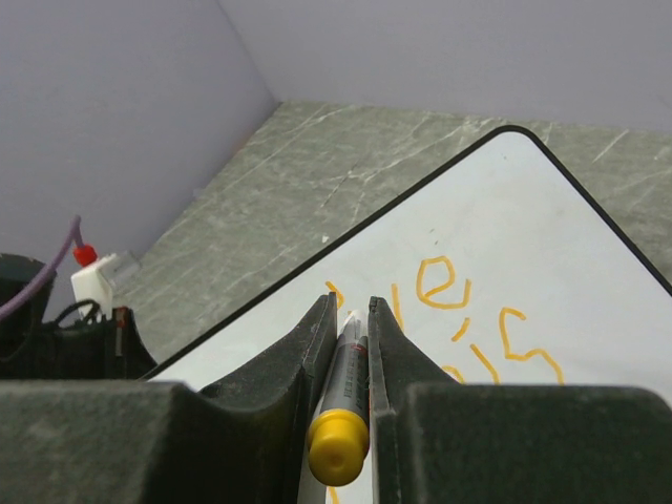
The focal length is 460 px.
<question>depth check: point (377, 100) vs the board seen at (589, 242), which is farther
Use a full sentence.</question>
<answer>Checking point (377, 100) against the board seen at (589, 242), the farther from the camera turns out to be point (377, 100).</answer>
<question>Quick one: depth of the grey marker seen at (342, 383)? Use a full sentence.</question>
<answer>In this image, the depth of the grey marker seen at (342, 383) is roughly 0.10 m.</answer>
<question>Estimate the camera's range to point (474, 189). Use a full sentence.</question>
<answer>From the lens, point (474, 189) is about 0.35 m away.</answer>
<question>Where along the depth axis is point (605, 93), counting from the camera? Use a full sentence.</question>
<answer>The camera sees point (605, 93) at a depth of 0.51 m.</answer>
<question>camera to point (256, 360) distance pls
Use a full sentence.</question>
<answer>Measured from the camera, point (256, 360) is 0.09 m away.</answer>
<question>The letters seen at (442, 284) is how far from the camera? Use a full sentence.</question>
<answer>From where the picture was taken, the letters seen at (442, 284) is about 0.34 m away.</answer>
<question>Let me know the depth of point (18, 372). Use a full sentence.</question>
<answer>Point (18, 372) is at a depth of 0.40 m.</answer>
